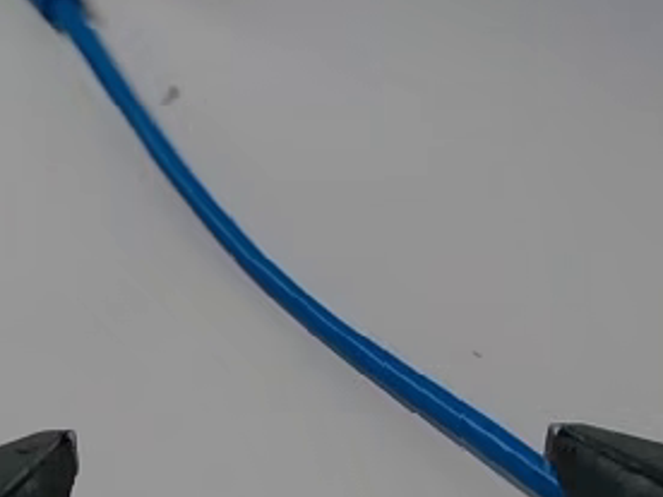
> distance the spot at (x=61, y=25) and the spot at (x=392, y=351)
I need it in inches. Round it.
approximately 5 inches
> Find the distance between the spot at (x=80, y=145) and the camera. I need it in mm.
approximately 217 millimetres
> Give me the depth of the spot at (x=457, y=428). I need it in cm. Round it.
approximately 16 centimetres
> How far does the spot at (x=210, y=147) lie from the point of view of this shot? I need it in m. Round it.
approximately 0.21 metres
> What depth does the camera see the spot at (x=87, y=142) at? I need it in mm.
approximately 217 millimetres
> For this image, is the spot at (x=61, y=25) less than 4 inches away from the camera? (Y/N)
N
